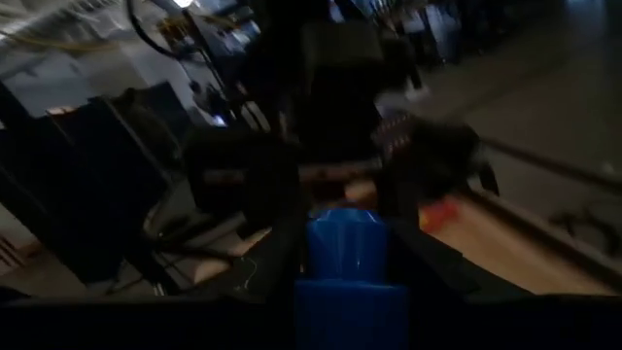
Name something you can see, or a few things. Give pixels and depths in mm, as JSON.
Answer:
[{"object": "small blue block", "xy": [345, 255], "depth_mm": 88}]

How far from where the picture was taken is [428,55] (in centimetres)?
442.0

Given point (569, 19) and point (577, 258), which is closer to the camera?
point (577, 258)

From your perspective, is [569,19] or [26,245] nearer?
[569,19]

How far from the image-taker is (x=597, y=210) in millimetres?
1521

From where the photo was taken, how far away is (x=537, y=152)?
6.825ft

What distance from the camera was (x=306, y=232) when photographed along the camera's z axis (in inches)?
3.82

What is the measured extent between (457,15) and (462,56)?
0.546 m

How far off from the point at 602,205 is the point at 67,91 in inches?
236.68

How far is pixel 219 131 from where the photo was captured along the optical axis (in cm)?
18.2

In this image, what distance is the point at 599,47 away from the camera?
2.946 meters

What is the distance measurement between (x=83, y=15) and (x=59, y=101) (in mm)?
1251

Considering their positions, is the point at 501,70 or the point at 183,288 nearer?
the point at 183,288

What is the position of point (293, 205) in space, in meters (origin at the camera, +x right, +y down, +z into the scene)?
(-0.011, 0.016, 0.181)

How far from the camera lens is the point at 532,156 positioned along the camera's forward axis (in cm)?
207.7

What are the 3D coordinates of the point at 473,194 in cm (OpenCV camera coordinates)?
(35.0, 4.0, 69.1)

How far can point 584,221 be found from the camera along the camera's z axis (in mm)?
1505

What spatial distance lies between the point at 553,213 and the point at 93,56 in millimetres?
5602
